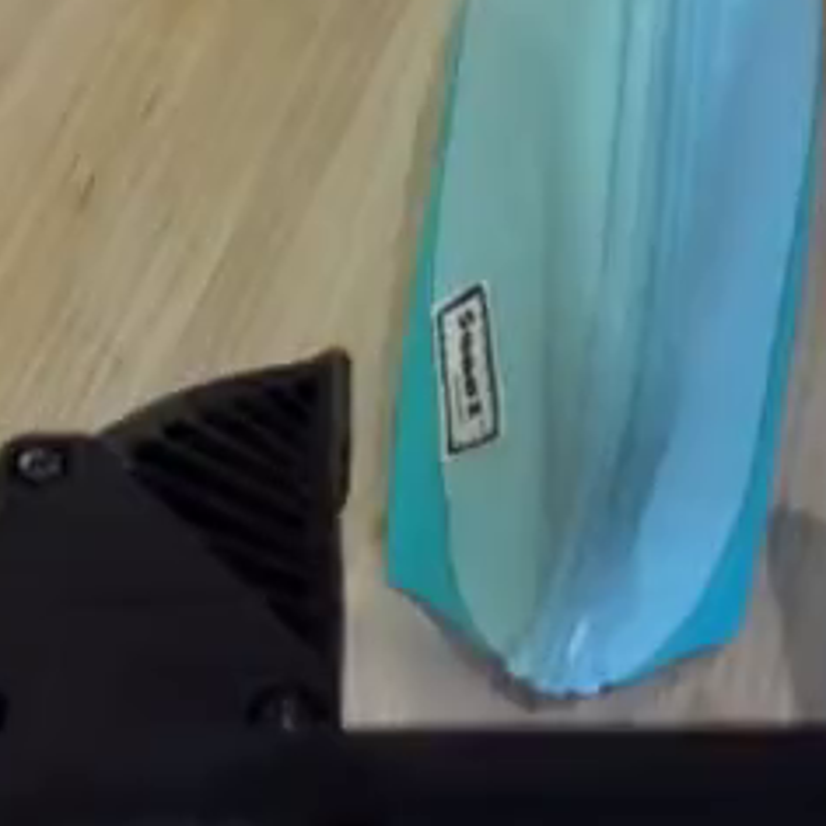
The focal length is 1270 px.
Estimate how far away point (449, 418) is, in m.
0.255
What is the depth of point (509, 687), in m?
0.267
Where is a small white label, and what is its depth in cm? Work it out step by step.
Position in the image: (470, 369)
Opposite edges: (460, 297), (474, 447)
Size in the image = √((474 − 460)² + (447 − 297)²) = 151 px
True size ≈ 3.1 cm
Depth = focal length × true size ÷ size in the image = 1270 × 3.1 ÷ 151 = 26.1 cm
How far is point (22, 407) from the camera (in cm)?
29.9
